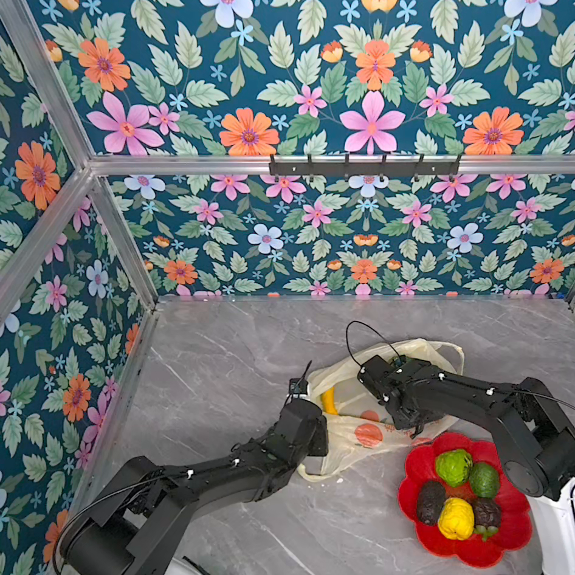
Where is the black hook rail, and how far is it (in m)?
(345, 169), 0.926 m
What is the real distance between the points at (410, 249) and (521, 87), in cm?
42.4
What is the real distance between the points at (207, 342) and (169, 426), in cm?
24.6
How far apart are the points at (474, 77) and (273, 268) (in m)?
0.639
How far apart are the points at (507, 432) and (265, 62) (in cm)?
75.1
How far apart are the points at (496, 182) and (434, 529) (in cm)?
75.2
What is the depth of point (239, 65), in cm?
81.1
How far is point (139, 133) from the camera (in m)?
0.910
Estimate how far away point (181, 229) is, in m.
1.099
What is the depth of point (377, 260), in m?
1.175
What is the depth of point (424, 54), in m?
0.797
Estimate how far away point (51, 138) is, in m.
0.863
